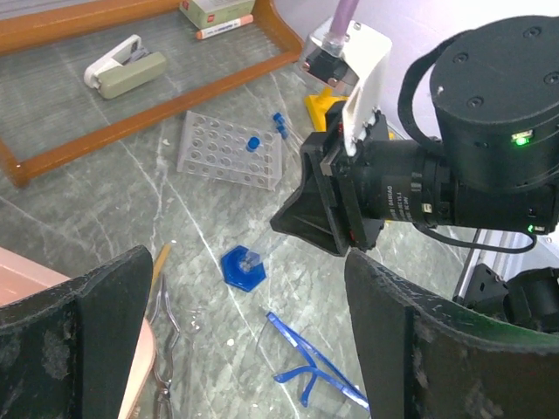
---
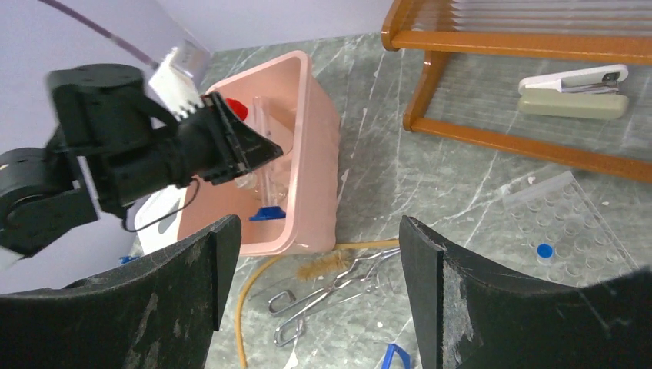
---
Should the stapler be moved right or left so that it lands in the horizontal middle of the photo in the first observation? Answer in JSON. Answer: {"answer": "right"}
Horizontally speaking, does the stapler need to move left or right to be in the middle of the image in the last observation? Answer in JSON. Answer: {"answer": "left"}
